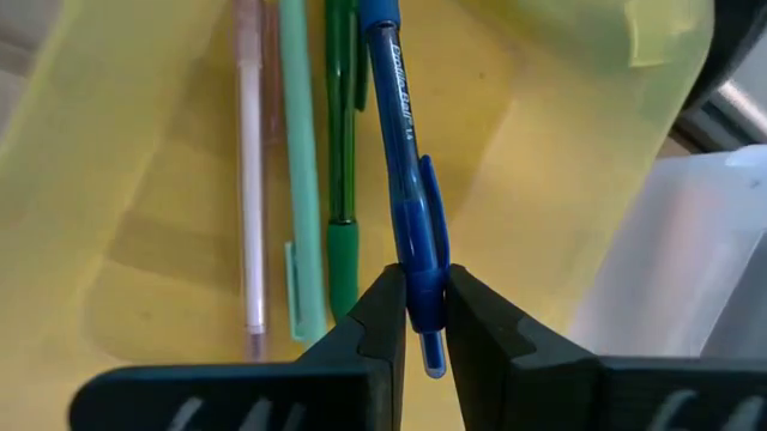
Relative to the jaws, the side-to-side position of the green pen seen at x=348, y=55 is 2.5cm to the left.
To aim directly at the green pen seen at x=348, y=55, the end effector must shift, in its own camera frame, up.
The green pen seen at x=348, y=55 appears at a camera distance of 13.2cm.
